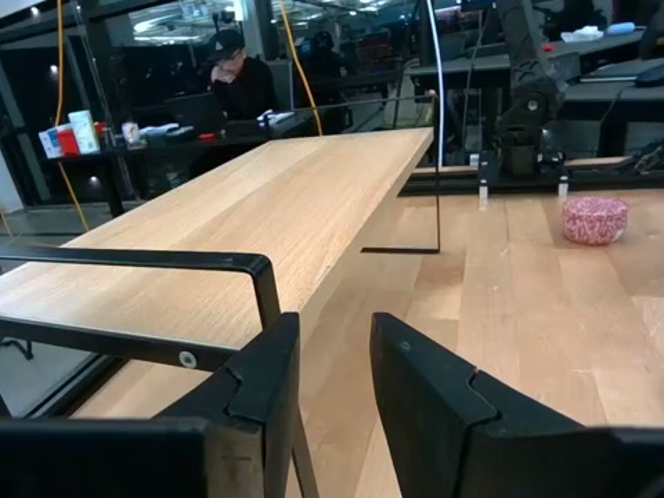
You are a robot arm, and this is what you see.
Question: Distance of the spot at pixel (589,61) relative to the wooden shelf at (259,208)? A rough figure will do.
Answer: 135 centimeters

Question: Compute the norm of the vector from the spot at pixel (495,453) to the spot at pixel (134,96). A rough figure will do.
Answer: 409 centimeters

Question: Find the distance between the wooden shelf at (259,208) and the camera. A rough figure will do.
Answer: 31 centimeters

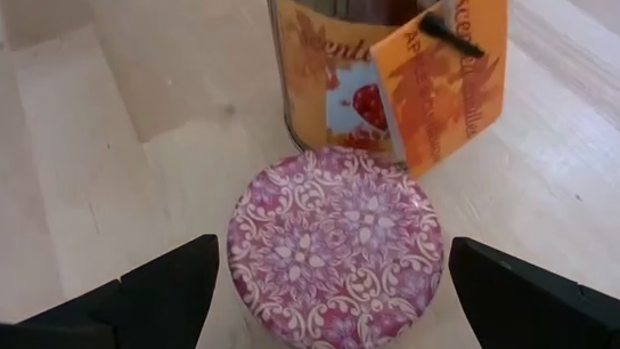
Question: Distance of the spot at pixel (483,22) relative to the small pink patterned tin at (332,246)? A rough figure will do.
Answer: 7 centimeters

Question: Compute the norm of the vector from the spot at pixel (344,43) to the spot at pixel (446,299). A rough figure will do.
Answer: 10 centimeters

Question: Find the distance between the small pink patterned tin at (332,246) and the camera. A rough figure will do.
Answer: 11 centimeters

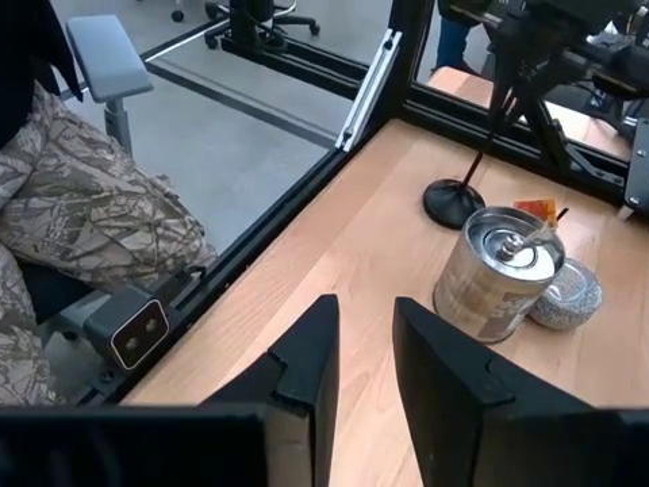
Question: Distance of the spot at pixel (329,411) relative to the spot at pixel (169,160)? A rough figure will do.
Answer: 185 centimeters

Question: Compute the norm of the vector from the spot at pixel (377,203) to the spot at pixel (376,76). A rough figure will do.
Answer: 16 centimeters

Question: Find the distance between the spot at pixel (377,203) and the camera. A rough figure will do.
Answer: 47 centimeters

